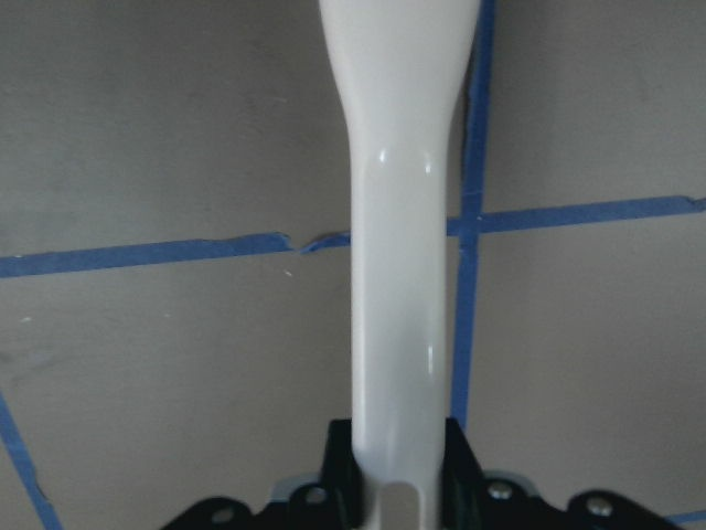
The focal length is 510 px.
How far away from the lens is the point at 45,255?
0.718 feet

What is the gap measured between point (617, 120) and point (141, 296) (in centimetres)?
22.2

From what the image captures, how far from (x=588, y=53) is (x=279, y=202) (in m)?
0.138

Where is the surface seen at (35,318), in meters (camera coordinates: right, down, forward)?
(-0.148, 0.026, 0.232)

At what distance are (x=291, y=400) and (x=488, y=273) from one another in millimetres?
121

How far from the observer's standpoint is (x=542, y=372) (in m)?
0.276

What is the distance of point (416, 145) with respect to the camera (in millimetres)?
122

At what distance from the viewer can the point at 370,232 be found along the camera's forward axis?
124 mm

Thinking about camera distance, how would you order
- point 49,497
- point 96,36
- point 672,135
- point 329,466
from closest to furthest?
point 329,466
point 96,36
point 672,135
point 49,497

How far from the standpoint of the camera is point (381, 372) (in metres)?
0.126

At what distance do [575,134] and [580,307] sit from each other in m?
0.090

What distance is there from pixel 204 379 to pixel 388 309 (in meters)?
0.164

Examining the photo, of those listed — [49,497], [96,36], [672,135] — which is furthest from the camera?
[49,497]

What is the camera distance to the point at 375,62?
4.70 inches

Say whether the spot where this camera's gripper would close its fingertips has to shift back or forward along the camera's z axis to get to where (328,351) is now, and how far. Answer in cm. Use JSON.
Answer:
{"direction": "forward", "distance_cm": 9.7}

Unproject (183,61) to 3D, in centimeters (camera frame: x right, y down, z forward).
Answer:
(-6.5, -7.4, 18.9)

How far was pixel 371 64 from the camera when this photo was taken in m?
0.120

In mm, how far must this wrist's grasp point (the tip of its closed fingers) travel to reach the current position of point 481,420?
143

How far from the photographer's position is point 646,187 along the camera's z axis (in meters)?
0.231

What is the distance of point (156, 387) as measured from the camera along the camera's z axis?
0.256 meters

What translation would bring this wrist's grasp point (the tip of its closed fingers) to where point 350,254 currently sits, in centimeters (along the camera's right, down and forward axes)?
(-1.5, -6.3, 7.3)

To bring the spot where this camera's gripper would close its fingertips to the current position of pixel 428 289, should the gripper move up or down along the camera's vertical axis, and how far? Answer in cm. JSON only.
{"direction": "up", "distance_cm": 5.3}

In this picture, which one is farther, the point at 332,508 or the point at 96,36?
the point at 96,36

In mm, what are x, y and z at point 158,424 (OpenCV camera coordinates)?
(-106, 86, 267)

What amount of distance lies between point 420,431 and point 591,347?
0.587 feet

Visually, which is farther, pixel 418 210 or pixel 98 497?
pixel 98 497

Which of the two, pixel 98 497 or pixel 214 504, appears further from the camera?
pixel 98 497
